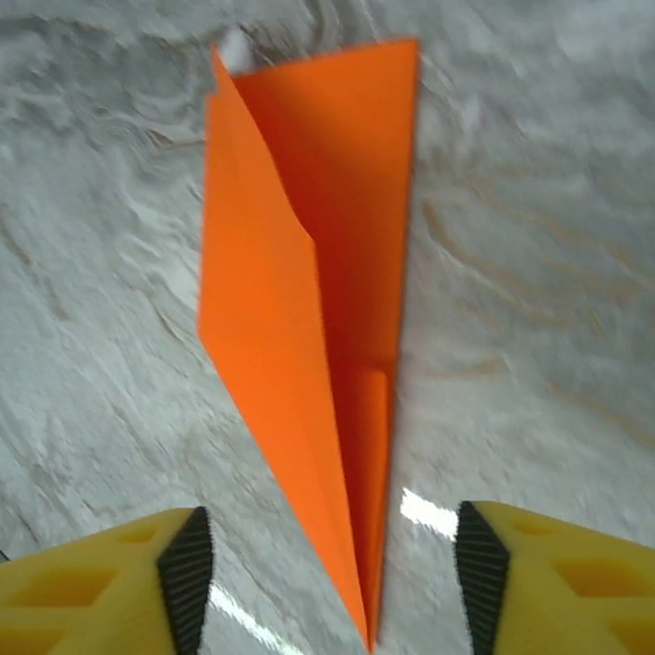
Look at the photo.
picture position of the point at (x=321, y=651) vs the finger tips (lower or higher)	lower
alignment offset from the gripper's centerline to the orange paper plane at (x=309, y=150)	7 mm to the left, 49 mm up
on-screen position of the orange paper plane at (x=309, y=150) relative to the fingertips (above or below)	above
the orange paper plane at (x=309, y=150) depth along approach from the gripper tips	120 mm
